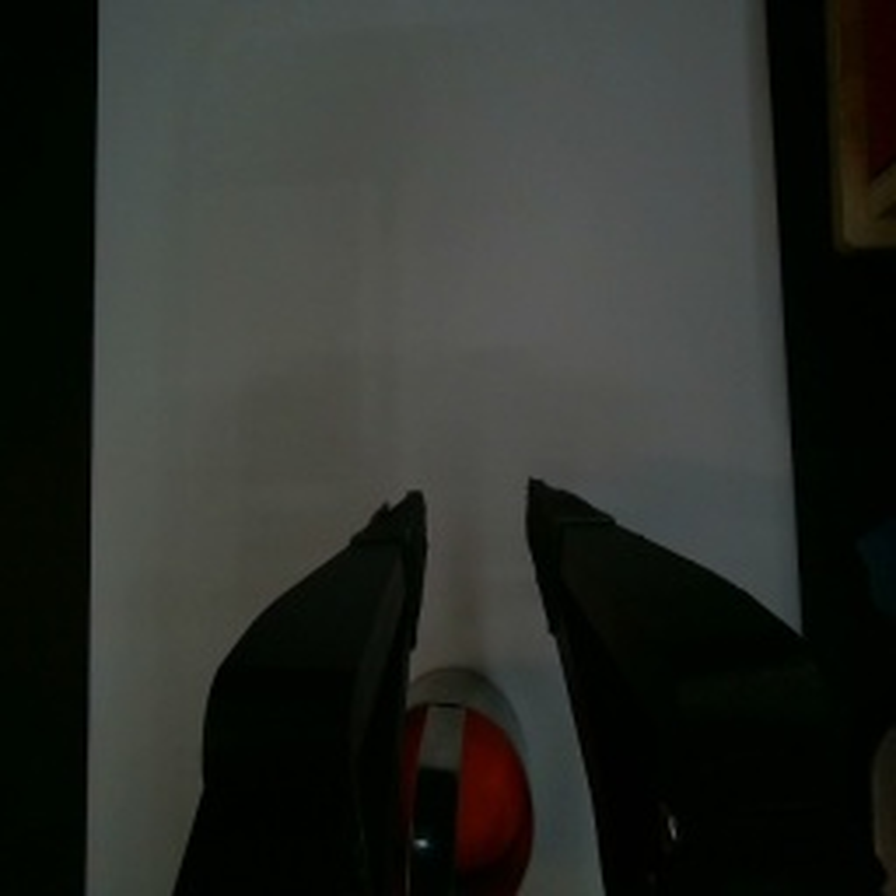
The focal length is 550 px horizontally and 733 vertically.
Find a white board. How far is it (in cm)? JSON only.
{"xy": [421, 250], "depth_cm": 22.0}
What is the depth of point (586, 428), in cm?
21.1
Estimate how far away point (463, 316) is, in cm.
21.7
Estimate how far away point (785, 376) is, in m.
0.206
